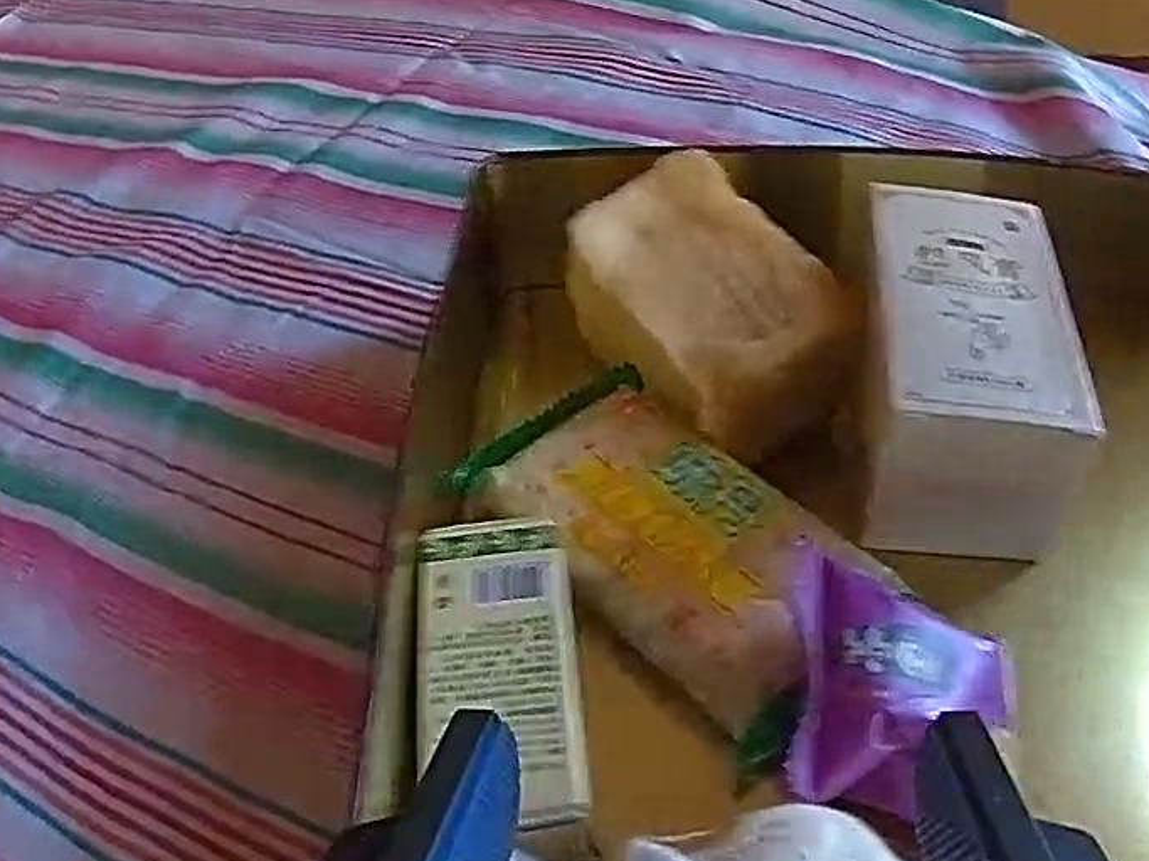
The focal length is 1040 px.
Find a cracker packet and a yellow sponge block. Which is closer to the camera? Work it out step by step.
Cracker packet: at (672, 549), depth ~ 23.2 cm
Yellow sponge block: at (705, 296), depth ~ 26.5 cm
Compare the depths: 23.2 < 26.5
Closer: cracker packet
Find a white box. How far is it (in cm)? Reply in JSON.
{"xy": [974, 364], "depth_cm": 23.9}
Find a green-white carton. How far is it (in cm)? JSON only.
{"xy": [503, 649], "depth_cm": 19.8}
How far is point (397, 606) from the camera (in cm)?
19.1
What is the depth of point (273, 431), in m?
0.281
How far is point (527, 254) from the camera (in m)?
0.313
